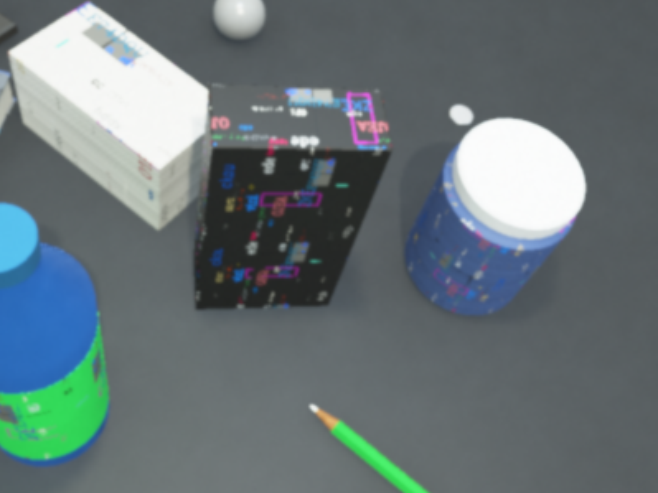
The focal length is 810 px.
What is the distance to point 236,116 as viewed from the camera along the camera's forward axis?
38.0 centimetres

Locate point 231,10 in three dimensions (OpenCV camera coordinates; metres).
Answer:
(-0.073, -0.177, 0.605)

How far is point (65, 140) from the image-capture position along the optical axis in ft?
1.766

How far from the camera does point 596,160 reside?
2.112 feet

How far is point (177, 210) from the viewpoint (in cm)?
54.4

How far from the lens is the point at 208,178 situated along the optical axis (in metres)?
0.392

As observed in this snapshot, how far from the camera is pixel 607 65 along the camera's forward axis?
2.304 feet

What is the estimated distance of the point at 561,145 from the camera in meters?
0.488

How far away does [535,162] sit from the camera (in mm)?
477

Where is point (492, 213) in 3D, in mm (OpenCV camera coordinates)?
(92, -19, 455)
